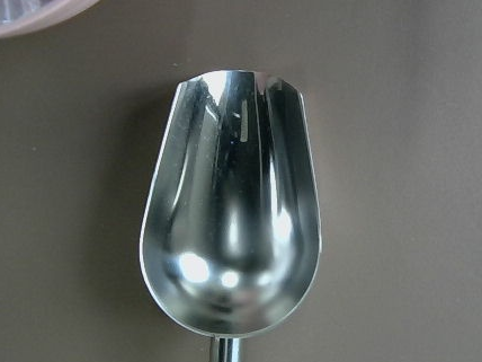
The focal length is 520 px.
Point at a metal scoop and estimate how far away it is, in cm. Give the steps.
Location: (230, 248)
Edge pixels: (140, 243), (310, 284)
Size in the image = √((310 − 140)² + (284 − 243)²) = 175 px
True size ≈ 9.4 cm
Distance = focal length × true size ÷ size in the image = 520 × 9.4 ÷ 175 = 27.9 cm
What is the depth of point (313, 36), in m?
0.305
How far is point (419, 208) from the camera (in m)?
0.317
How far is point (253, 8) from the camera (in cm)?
30.4
